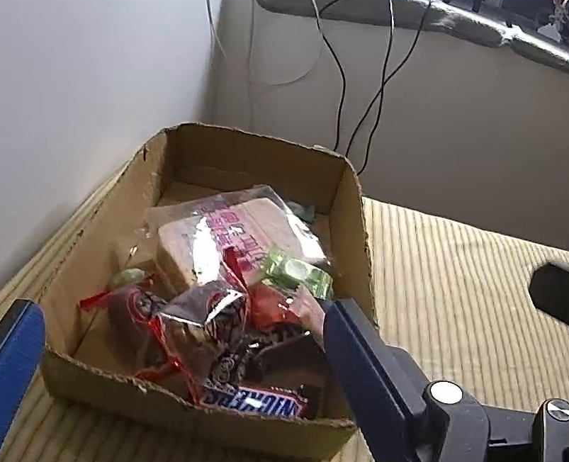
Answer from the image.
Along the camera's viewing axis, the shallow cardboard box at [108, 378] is 16.5 centimetres out.
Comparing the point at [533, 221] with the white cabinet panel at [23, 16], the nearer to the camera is the white cabinet panel at [23, 16].
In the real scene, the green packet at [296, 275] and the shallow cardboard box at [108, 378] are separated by 14.3 centimetres, point to point.
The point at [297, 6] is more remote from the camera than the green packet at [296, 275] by 34.2 centimetres.
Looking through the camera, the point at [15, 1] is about 19.0 centimetres away.
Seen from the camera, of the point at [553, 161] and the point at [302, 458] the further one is the point at [553, 161].
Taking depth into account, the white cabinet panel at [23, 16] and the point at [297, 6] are 50.7 centimetres apart.
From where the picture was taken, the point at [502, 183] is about 73.6 centimetres away.
